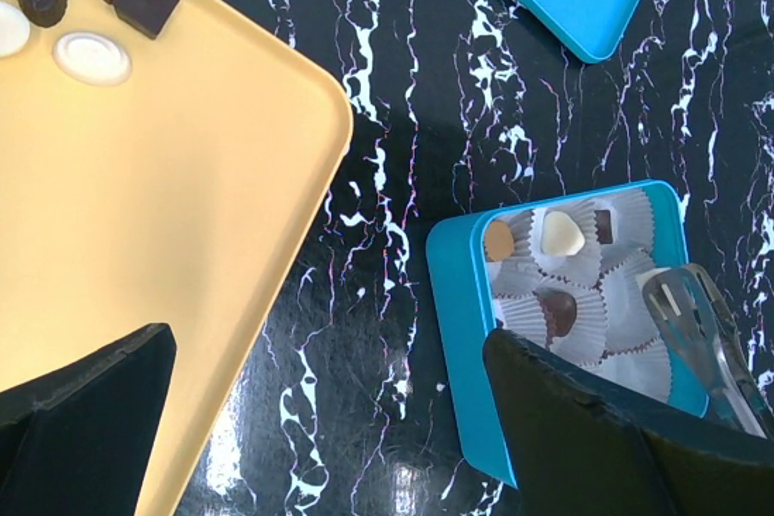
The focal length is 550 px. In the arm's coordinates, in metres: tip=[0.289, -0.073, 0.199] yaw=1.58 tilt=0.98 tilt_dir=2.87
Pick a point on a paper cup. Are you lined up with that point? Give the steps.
Paper cup: at (630, 323)
Spot straight below the gripper: (208, 318)
Error right in the picture ~ 0.313 m
Error up in the picture ~ -0.003 m
Picture right, in the arm's axes = (cos(yaw), sin(yaw)) = (cos(1.58), sin(1.58)) = (-0.009, 1.000)
Picture up, in the arm's axes = (-sin(yaw), cos(yaw)) = (-1.000, -0.009)
Move = error right * picture right + error up * picture up = 0.313 * (-0.009, 1.000) + (-0.003) * (-1.000, -0.009) = (0.000, 0.313) m
Target = tip + move = (0.289, -0.073) + (0.000, 0.313) = (0.289, 0.240) m
Length of the move = sqrt(0.000**2 + 0.313**2) = 0.313 m
Lined up (within 0.02 m)? 0.313 >= 0.02, so no
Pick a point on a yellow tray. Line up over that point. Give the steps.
Yellow tray: at (62, 213)
Spot straight below the gripper: (208, 318)
Error right in the picture ~ -0.078 m
Error up in the picture ~ 0.056 m
Picture right, in the arm's axes = (cos(yaw), sin(yaw)) = (cos(1.58), sin(1.58)) = (-0.009, 1.000)
Picture up, in the arm's axes = (-sin(yaw), cos(yaw)) = (-1.000, -0.009)
Move = error right * picture right + error up * picture up = -0.078 * (-0.009, 1.000) + 0.056 * (-1.000, -0.009) = (-0.055, -0.079) m
Target = tip + move = (0.289, -0.073) + (-0.055, -0.079) = (0.234, -0.152) m
Length of the move = sqrt((-0.055)**2 + (-0.079)**2) = 0.096 m
Lined up to begin with (within 0.02 m)? 0.096 >= 0.02, so no
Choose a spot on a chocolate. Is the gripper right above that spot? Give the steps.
Chocolate: at (144, 2)
Spot straight below the gripper: (208, 318)
Error right in the picture ~ -0.042 m
Error up in the picture ~ 0.171 m
Picture right, in the arm's axes = (cos(yaw), sin(yaw)) = (cos(1.58), sin(1.58)) = (-0.009, 1.000)
Picture up, in the arm's axes = (-sin(yaw), cos(yaw)) = (-1.000, -0.009)
Move = error right * picture right + error up * picture up = -0.042 * (-0.009, 1.000) + 0.171 * (-1.000, -0.009) = (-0.171, -0.044) m
Target = tip + move = (0.289, -0.073) + (-0.171, -0.044) = (0.118, -0.117) m
Length of the move = sqrt((-0.171)**2 + (-0.044)**2) = 0.177 m
Lined up (within 0.02 m)? 0.177 >= 0.02, so no
